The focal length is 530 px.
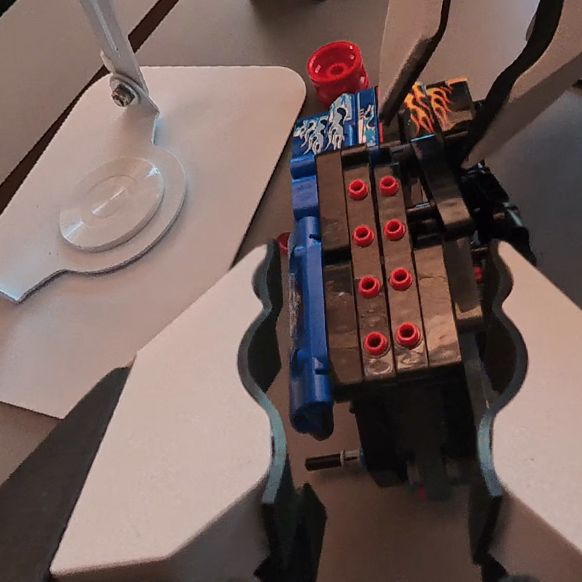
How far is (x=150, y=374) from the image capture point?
0.311 ft

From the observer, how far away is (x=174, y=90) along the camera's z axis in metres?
0.359

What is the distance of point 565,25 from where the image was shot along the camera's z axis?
0.417 ft

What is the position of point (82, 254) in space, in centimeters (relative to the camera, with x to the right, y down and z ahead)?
(-10.6, -1.9, 30.7)

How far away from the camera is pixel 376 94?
200 millimetres

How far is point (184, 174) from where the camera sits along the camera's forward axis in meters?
0.314

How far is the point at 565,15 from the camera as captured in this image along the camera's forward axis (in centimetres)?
12.6

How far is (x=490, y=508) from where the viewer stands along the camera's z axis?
0.218 feet

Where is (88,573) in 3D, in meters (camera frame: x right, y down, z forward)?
(-0.023, 0.033, 0.066)

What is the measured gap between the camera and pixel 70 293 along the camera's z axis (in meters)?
0.303

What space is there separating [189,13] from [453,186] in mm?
332

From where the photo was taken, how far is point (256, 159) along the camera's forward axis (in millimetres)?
301

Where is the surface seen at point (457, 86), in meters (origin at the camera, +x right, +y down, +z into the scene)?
(0.066, -0.080, 0.202)
